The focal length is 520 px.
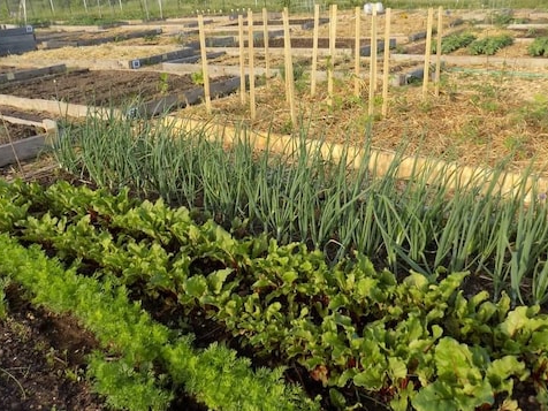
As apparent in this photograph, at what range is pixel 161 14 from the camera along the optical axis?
21.6 m

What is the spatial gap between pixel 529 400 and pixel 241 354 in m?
1.13

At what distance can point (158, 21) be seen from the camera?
64.9 feet

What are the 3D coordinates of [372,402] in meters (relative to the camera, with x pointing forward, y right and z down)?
(1.97, 0.38, 0.75)

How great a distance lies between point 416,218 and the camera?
7.51 feet

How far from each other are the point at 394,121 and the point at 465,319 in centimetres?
359

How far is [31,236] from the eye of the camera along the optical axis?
2932 millimetres

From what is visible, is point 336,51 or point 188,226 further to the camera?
point 336,51

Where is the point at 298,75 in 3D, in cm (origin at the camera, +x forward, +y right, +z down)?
(740, 36, -187)

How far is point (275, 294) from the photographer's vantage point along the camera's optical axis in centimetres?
229

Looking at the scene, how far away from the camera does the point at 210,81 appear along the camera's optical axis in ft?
24.7

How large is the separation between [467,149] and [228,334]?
3148 millimetres

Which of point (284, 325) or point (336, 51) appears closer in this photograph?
point (284, 325)

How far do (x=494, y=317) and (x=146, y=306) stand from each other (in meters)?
1.56

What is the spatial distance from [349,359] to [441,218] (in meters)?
1.01

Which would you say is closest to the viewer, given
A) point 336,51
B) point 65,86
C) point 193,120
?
point 193,120

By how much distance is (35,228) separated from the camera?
291 cm

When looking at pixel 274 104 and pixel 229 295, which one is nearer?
pixel 229 295

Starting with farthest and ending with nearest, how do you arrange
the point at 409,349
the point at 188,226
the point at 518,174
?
the point at 518,174
the point at 188,226
the point at 409,349

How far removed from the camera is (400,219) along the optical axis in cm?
227

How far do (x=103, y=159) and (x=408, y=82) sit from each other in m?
4.79

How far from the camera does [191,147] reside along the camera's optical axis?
11.0 ft

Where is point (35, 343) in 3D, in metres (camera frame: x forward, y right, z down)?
(2.41, -1.11, 0.64)
